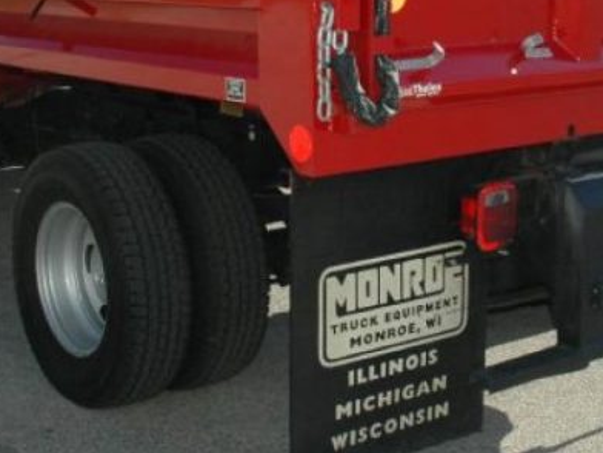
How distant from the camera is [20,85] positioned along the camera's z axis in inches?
220

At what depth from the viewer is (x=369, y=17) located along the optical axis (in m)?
2.99

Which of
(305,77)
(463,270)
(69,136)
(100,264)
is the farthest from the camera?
(69,136)

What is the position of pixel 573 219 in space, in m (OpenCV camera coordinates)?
(0.81, -0.02, 3.62)

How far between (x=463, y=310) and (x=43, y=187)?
5.18 ft

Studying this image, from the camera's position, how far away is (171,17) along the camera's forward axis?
3.59 metres

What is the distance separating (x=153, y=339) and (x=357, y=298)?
0.86 m

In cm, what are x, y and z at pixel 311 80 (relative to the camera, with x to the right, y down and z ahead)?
(2, -36, 298)

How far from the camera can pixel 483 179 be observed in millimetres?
3629

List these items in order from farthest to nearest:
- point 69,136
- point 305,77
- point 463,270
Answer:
point 69,136 → point 463,270 → point 305,77

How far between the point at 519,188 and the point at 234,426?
4.29ft

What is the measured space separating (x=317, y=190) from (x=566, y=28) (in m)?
0.91

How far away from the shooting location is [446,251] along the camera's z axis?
11.8 feet

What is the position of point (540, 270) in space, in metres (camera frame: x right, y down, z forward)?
(0.75, 0.14, 3.83)

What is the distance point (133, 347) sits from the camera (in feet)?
13.1

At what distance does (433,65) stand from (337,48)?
339 millimetres

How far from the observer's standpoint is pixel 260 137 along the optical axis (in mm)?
4262

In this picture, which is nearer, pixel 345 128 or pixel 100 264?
pixel 345 128

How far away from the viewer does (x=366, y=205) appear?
3.39m

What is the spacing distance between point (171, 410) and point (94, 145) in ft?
3.20

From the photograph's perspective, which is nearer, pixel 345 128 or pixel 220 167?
pixel 345 128

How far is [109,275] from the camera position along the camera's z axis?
13.0ft

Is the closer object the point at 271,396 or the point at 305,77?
the point at 305,77
